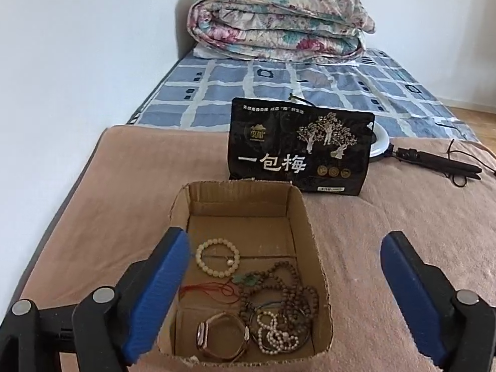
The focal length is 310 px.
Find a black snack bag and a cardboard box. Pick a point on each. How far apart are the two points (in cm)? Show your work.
Black snack bag: at (318, 149), depth ≈ 50.8 cm
Cardboard box: at (262, 217), depth ≈ 46.6 cm
Offset in the image plane ≈ 13.8 cm
Depth offset = 50.8 - 46.6 = 4.2 cm
Straight-line distance = sqrt(offset in the image plane^2 + depth offset^2) = sqrt(13.8^2 + 4.2^2) = 14.4 cm
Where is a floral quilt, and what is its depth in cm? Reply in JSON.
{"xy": [285, 20], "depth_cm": 113.1}
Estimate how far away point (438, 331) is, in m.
0.067
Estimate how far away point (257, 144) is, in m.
0.502
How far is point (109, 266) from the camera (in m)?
0.351
